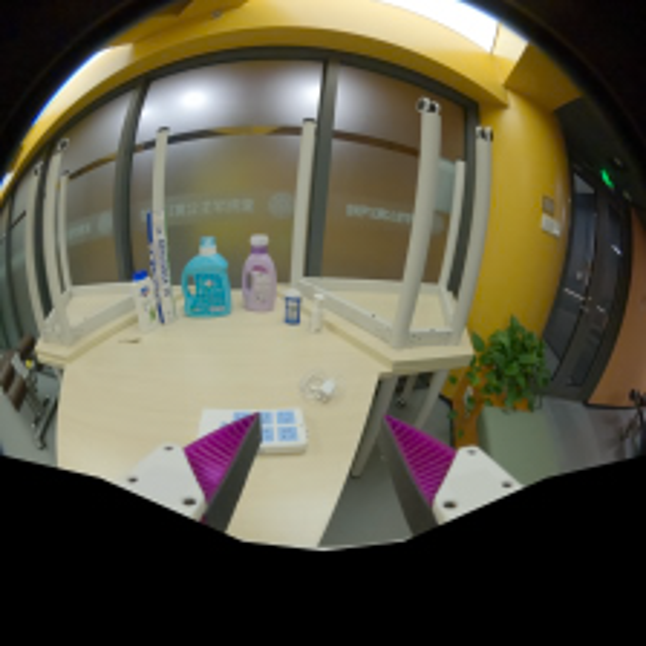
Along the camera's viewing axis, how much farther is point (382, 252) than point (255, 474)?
883 mm
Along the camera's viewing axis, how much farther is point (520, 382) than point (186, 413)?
402 mm
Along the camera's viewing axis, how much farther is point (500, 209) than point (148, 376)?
524 mm
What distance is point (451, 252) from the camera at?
1106 mm
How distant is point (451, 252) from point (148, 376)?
1327 mm
